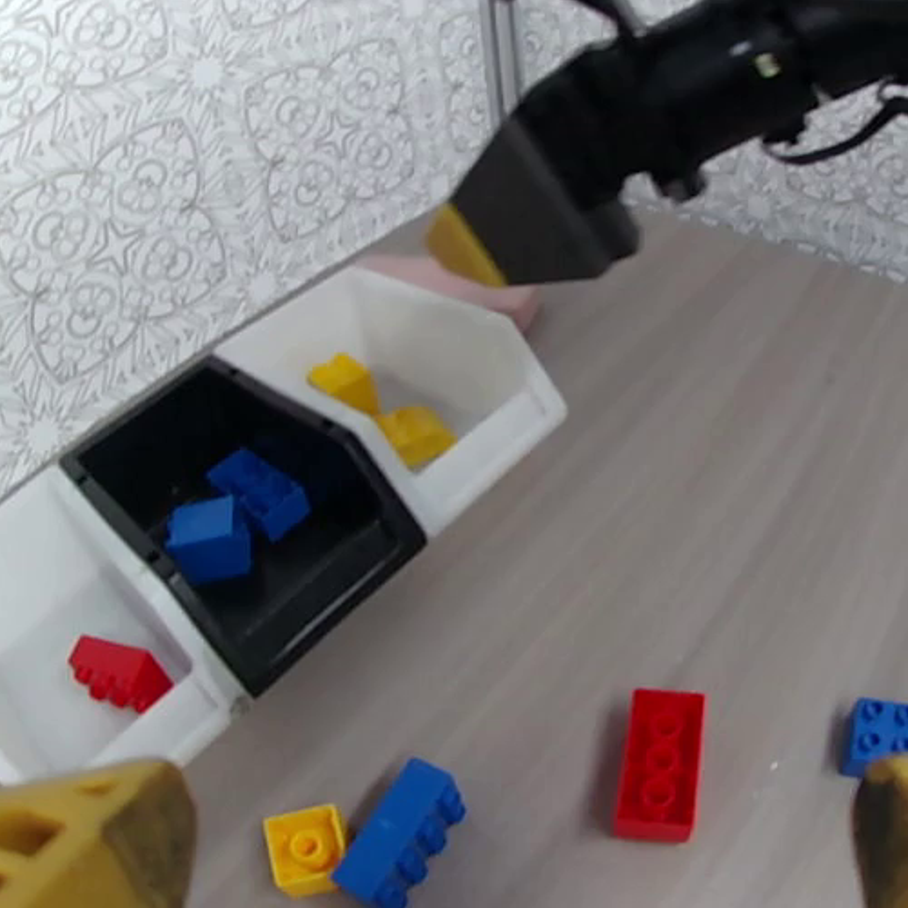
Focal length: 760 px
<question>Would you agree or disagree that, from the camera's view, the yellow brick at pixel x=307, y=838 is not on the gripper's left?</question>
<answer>disagree</answer>
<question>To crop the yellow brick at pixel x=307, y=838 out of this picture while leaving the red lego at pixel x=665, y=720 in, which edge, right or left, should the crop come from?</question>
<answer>left</answer>
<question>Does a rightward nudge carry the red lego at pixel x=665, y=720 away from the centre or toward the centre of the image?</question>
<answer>away from the centre</answer>
